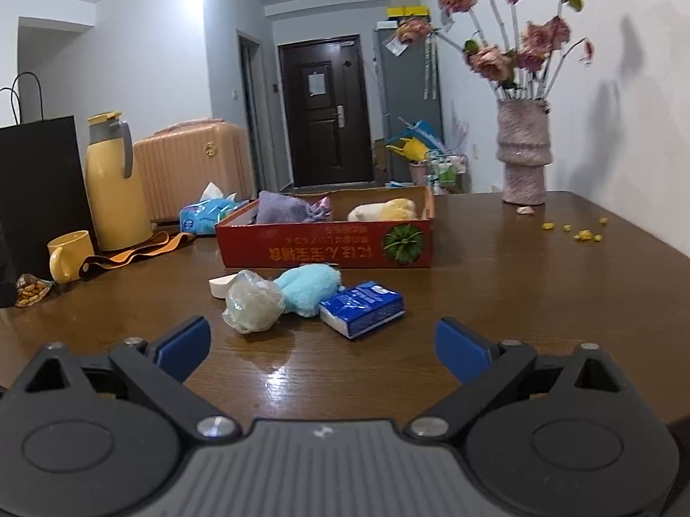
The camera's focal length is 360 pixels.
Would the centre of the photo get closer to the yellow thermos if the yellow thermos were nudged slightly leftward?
no
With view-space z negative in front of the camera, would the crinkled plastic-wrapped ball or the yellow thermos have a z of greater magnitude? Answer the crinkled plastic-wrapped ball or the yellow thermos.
the yellow thermos
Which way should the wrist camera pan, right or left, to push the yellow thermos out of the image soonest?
right
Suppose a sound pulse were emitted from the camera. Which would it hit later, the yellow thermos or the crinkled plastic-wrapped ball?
the yellow thermos
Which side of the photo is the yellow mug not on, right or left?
right
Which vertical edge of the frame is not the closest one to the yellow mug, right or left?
right
